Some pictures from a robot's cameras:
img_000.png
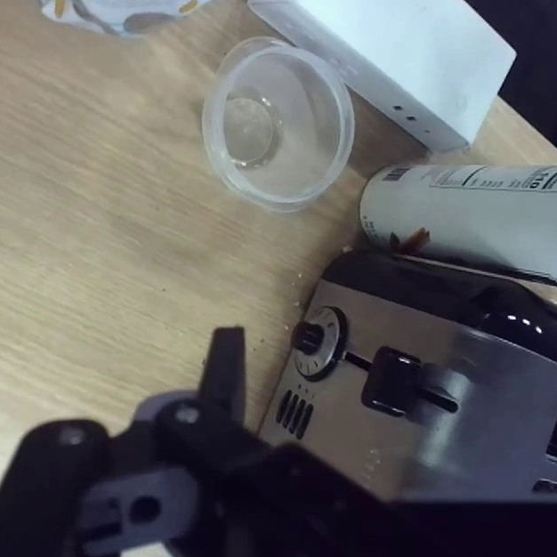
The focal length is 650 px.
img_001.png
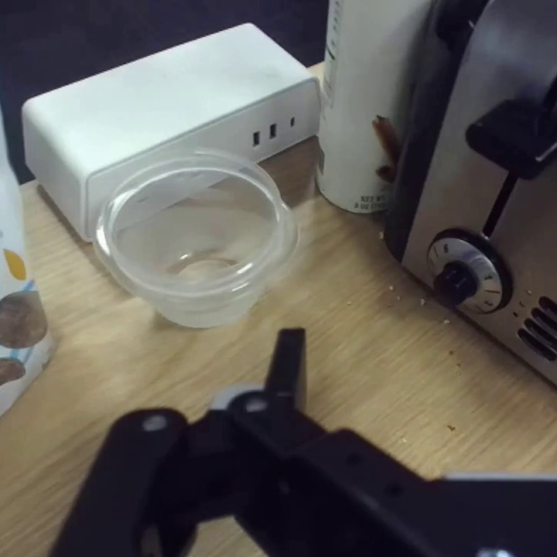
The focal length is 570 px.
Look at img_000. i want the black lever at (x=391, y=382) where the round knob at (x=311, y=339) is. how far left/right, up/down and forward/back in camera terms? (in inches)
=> 2 inches to the left, then 1 inch up, then 3 inches forward
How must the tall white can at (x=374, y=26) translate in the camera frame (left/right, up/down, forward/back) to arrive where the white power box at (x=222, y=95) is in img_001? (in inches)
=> 4 inches to the left, then 0 inches down, then 3 inches forward
